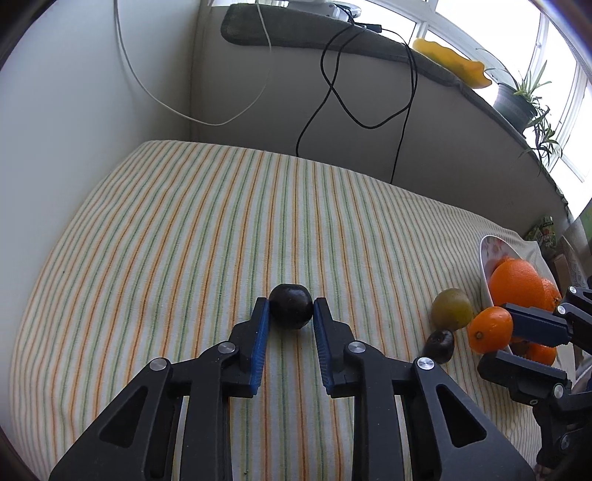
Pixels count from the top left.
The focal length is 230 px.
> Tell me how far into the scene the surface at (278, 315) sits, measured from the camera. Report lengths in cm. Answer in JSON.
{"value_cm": 11.4}
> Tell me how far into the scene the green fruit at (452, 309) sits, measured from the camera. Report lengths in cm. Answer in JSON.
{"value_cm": 12.4}
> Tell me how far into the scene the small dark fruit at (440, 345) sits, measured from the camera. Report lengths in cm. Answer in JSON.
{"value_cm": 11.2}
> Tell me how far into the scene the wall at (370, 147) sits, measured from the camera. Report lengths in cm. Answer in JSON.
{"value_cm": 39.3}
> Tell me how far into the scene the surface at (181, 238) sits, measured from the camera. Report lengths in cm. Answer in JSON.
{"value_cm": 14.2}
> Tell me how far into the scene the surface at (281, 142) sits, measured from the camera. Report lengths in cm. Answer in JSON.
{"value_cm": 39.0}
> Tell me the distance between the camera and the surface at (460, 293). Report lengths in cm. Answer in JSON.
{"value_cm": 12.9}
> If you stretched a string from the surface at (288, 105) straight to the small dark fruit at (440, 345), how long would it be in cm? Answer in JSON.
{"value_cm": 38.8}
